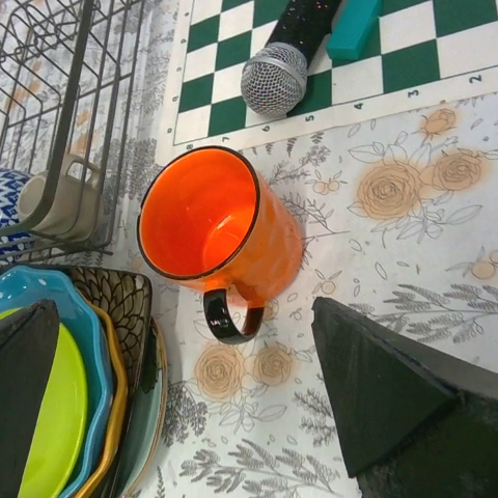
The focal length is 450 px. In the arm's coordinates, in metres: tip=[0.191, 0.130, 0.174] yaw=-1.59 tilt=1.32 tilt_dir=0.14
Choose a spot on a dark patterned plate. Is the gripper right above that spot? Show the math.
Dark patterned plate: pixel (116, 289)
Where the gripper would land: (332, 372)
Gap right in the picture ~ -0.154 m
Gap up in the picture ~ 0.073 m
Picture right, in the arm's axes = (cos(yaw), sin(yaw)) = (cos(-1.59), sin(-1.59)) = (-0.019, -1.000)
Picture up, in the arm's axes = (-sin(yaw), cos(yaw)) = (1.000, -0.019)
Move = gap right * picture right + gap up * picture up = -0.154 * (-0.019, -1.000) + 0.073 * (1.000, -0.019) = (0.076, 0.153) m
Goal = tip + move = (0.191, 0.130) + (0.076, 0.153) = (0.267, 0.283) m
Length of the move = sqrt(0.076**2 + 0.153**2) = 0.171 m
Lined up (within 0.02 m)? 0.171 >= 0.02, so no
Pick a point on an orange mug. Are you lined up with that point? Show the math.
Orange mug: pixel (217, 228)
Where the gripper would land: (332, 372)
Gap right in the picture ~ -0.074 m
Gap up in the picture ~ 0.117 m
Picture right, in the arm's axes = (cos(yaw), sin(yaw)) = (cos(-1.59), sin(-1.59)) = (-0.019, -1.000)
Picture up, in the arm's axes = (-sin(yaw), cos(yaw)) = (1.000, -0.019)
Move = gap right * picture right + gap up * picture up = -0.074 * (-0.019, -1.000) + 0.117 * (1.000, -0.019) = (0.118, 0.072) m
Goal = tip + move = (0.191, 0.130) + (0.118, 0.072) = (0.309, 0.202) m
Length of the move = sqrt(0.118**2 + 0.072**2) = 0.138 m
Lined up (within 0.02 m)? 0.138 >= 0.02, so no
